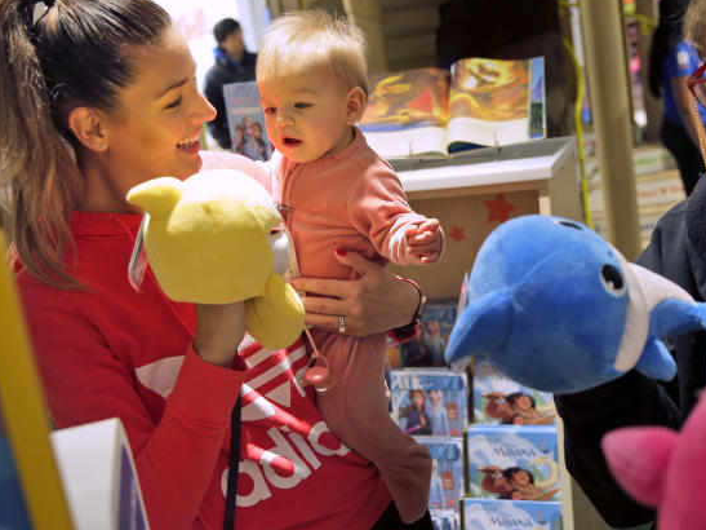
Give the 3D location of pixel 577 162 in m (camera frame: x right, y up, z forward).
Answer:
(0.61, 0.28, 2.23)

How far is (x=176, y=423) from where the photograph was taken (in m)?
0.96

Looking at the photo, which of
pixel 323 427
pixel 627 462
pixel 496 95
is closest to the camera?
pixel 627 462

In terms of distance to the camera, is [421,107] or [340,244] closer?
[340,244]

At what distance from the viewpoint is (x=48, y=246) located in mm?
1025

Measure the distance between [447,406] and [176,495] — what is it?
104 cm

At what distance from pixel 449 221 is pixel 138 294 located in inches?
42.9

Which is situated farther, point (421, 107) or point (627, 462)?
point (421, 107)

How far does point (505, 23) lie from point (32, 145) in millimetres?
1589

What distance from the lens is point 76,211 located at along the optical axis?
3.51 feet

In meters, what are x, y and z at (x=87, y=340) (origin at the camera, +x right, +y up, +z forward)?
(-0.31, -0.09, 1.01)

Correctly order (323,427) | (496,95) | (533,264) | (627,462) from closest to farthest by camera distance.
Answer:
(627,462) → (533,264) → (323,427) → (496,95)

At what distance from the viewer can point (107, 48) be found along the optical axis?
101 centimetres

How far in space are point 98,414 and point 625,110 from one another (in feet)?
4.87

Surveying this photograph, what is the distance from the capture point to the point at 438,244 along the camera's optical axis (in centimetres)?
119

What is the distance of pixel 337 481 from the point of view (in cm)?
116

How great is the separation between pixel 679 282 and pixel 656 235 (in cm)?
10

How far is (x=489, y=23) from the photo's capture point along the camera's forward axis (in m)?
2.31

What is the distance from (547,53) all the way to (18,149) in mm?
1663

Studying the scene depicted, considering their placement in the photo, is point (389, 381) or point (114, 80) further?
point (389, 381)

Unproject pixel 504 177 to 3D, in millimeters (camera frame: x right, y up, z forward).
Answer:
(295, 170, 1626)

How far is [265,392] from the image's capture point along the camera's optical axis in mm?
1146

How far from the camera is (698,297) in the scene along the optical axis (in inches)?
40.6
